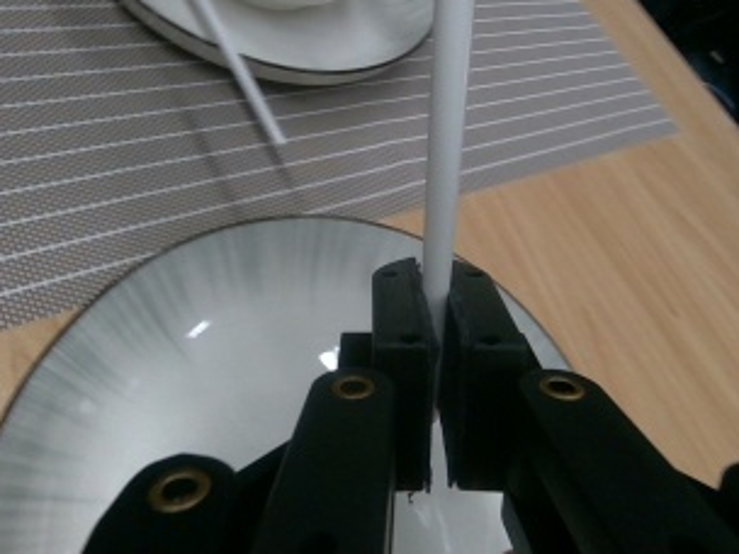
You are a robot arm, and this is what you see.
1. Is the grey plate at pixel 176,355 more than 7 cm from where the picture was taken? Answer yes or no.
yes
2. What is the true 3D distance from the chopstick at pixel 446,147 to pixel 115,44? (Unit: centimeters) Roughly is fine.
It's about 21 cm.
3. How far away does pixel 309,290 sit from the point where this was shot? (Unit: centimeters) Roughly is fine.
Looks like 18 cm.
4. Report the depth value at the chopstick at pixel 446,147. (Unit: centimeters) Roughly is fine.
8 cm.
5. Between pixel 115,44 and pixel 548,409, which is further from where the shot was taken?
I'd go with pixel 115,44.
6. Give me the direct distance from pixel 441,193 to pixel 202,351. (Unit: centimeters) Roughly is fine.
approx 11 cm
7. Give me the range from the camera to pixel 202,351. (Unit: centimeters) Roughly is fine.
17 cm or so.
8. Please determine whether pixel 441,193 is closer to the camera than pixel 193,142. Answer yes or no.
yes
